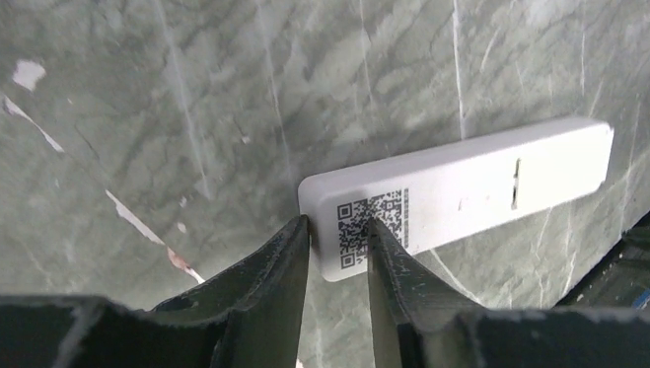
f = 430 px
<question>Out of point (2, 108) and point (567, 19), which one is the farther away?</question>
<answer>Point (567, 19).</answer>
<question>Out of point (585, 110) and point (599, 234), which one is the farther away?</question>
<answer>Point (599, 234).</answer>
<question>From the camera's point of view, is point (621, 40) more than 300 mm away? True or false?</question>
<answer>False.</answer>
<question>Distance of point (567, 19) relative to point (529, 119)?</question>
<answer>48 mm.</answer>
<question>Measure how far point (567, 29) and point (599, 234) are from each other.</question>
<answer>135 mm.</answer>
